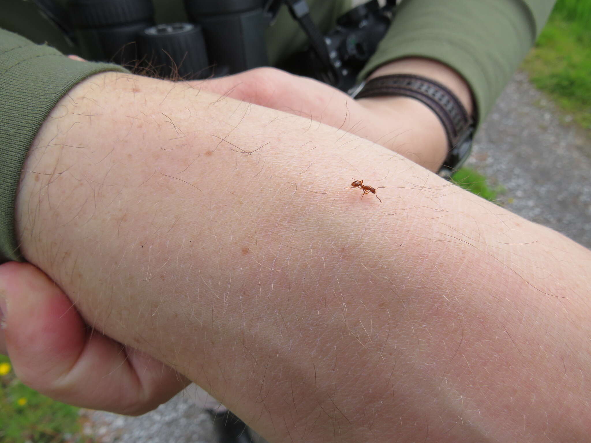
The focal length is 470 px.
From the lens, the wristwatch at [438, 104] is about 25.4 cm away.
